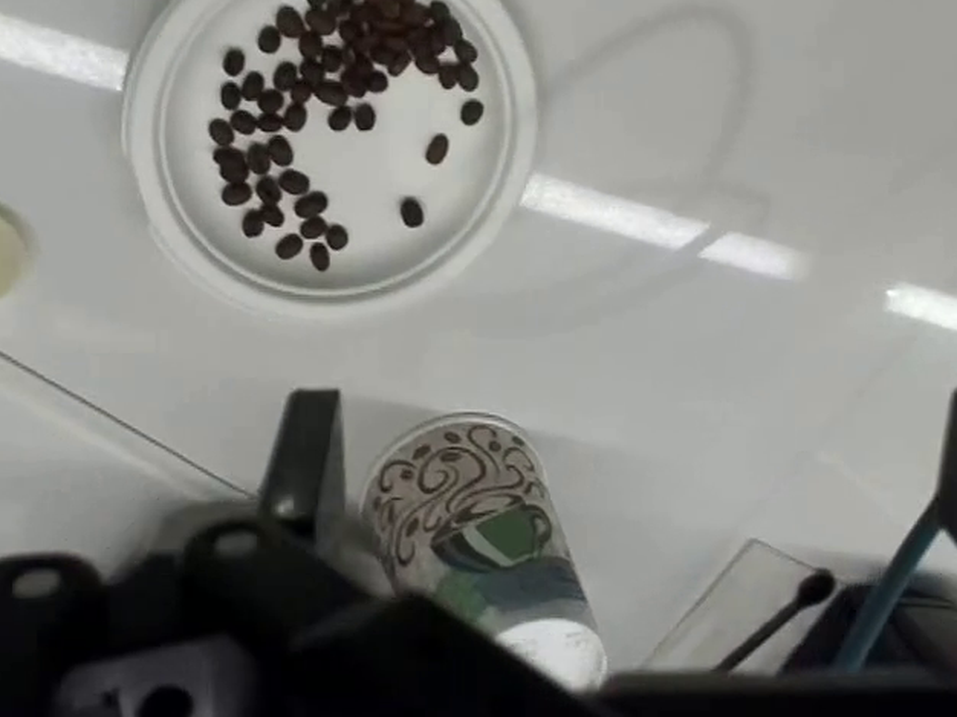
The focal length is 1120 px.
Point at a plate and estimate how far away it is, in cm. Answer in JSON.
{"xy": [370, 167], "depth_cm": 42.7}
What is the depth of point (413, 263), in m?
0.446
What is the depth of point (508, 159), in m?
0.428
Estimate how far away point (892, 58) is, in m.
0.465
